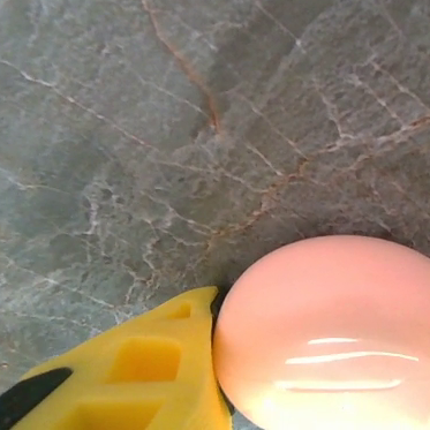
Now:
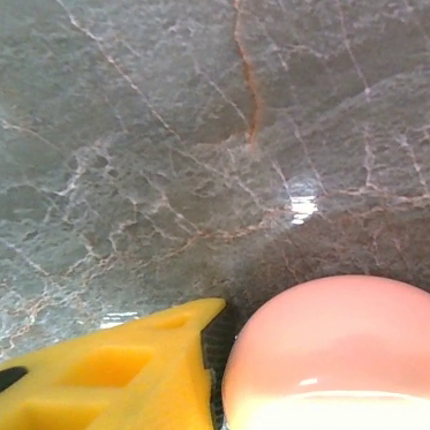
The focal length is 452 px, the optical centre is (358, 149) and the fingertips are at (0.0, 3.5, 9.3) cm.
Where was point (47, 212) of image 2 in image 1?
[87, 252]
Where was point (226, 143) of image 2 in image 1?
[198, 140]
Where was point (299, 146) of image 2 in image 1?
[262, 121]
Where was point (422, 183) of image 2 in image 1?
[394, 117]
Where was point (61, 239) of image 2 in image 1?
[109, 272]
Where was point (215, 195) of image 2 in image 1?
[211, 192]
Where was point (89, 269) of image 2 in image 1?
[141, 292]
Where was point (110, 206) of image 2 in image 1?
[132, 231]
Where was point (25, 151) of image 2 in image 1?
[46, 204]
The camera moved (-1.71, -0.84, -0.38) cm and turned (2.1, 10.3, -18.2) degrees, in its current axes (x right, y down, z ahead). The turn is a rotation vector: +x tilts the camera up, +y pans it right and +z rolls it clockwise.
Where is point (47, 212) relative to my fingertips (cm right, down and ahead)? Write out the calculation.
Same point in image 1: (87, 252)
Lens distortion: small
Without the rotation = (87, 252) rotated by (-2.1, -10.3, 18.2) degrees = (-65, 168)
Disparity in x = -65 - 47 = -112 px
Pixels from centre = -65 - 358 = -423 px
Depth = (focal length * move right - pixels from centre * move ahead) / disparity = (452 * (-1.71) - (-423) * (-0.38)) / (-112) = (-772.92 - 160.74) / (-112) = -933.66 / (-112) = 8.3 cm
Right of the camera = (x - centre x) * depth / focal length = (47 - 358) * 8.3 / 452 = -5.7 cm
Down from the camera = (y - centre y) * depth / focal length = (212 - 149) * 8.3 / 452 = 1.2 cm
Offset = (right, down, depth) - fingertips = (-5.7, 1.2, 8.3) - (0.0, 3.5, 9.3) = (-5.7, -2.3, -1.0) cm
Is that point where the fingertips would close? no
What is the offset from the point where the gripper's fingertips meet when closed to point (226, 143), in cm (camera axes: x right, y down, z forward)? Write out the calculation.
Same point in image 1: (198, 140)
Lens distortion: small
Without the rotation = (198, 140) rotated by (-2.1, -10.3, 18.2) degrees = (111, 89)
Disparity in x = 111 - 226 = -115 px
Pixels from centre = 111 - 358 = -247 px
Depth = (focal length * move right - pixels from centre * move ahead) / disparity = (452 * (-1.71) - (-247) * (-0.38)) / (-115) = (-772.92 - 93.86) / (-115) = -866.78 / (-115) = 7.5 cm
Right of the camera = (x - centre x) * depth / focal length = (226 - 358) * 7.5 / 452 = -2.2 cm
Down from the camera = (y - centre y) * depth / focal length = (143 - 149) * 7.5 / 452 = -0.1 cm
Offset = (right, down, depth) - fingertips = (-2.2, -0.1, 7.5) - (0.0, 3.5, 9.3) = (-2.2, -3.6, -1.8) cm
Is that point where the fingertips would close? no
